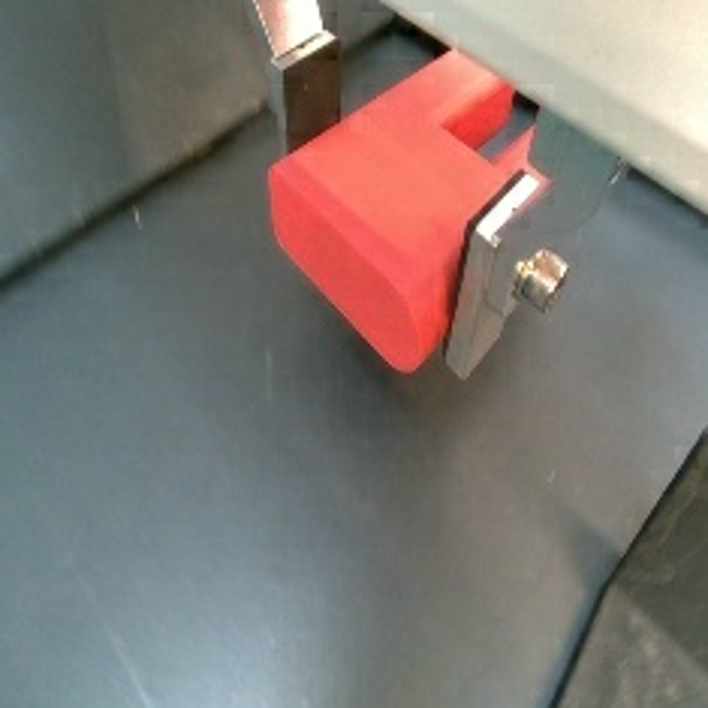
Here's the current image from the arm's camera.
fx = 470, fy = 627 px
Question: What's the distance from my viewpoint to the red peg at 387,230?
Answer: 5.2 inches

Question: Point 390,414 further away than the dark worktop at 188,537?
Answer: Yes

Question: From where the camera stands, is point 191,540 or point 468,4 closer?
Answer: Point 468,4

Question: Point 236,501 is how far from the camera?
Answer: 5.7 inches

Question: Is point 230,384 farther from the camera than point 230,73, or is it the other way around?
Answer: Point 230,73

